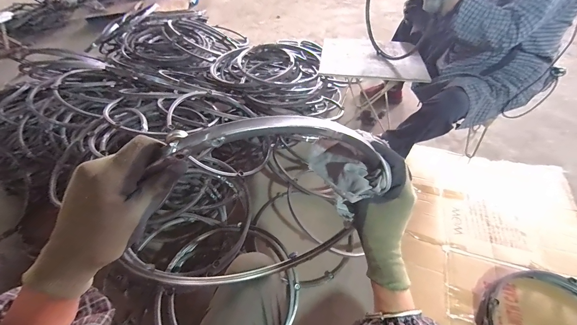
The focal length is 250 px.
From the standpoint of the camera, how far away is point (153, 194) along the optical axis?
0.756ft

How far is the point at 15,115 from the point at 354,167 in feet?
5.681

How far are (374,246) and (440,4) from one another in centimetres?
86.7

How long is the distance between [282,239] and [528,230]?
40.38 inches

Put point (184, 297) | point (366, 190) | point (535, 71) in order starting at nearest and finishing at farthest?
point (366, 190), point (184, 297), point (535, 71)

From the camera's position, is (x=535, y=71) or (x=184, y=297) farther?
(x=535, y=71)

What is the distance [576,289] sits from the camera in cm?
81.3

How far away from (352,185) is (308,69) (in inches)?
54.20

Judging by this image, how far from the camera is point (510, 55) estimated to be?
0.957 meters

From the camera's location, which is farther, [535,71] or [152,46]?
[152,46]

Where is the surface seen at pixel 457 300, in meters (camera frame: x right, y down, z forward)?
(0.571, 0.469, 0.855)

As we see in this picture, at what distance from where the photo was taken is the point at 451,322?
0.823 m

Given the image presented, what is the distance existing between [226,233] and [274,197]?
261mm

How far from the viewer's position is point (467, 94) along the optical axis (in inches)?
34.64

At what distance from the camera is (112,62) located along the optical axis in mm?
1256

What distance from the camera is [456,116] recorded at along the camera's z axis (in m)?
0.928

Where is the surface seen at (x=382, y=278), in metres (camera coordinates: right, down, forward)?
(0.118, 0.145, 0.315)

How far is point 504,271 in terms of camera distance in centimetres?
89.8

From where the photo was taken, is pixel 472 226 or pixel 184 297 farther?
pixel 472 226

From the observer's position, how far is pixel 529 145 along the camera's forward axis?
1665 mm

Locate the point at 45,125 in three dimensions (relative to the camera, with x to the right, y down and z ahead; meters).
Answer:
(-1.066, -0.164, 1.105)

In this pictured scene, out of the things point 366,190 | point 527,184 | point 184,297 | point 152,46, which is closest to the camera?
point 366,190

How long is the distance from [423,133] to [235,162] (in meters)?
0.814
